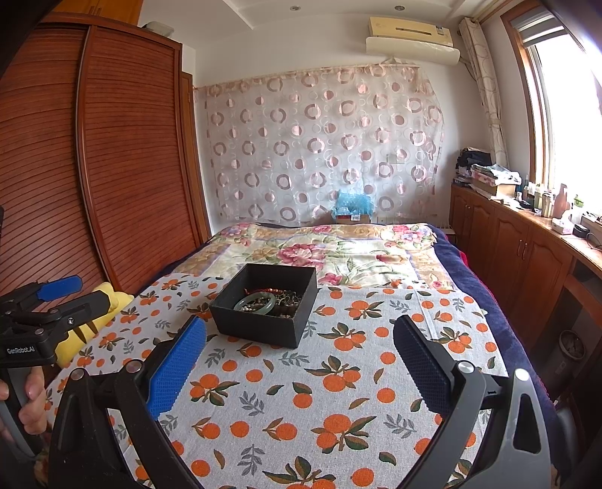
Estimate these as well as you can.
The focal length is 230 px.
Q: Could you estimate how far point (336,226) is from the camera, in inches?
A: 59.4
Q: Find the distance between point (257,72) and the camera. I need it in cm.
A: 170.2
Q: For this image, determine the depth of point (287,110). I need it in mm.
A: 1821
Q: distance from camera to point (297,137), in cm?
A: 192.1
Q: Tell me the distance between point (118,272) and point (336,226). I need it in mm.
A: 1295
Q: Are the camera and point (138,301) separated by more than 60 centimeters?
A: no
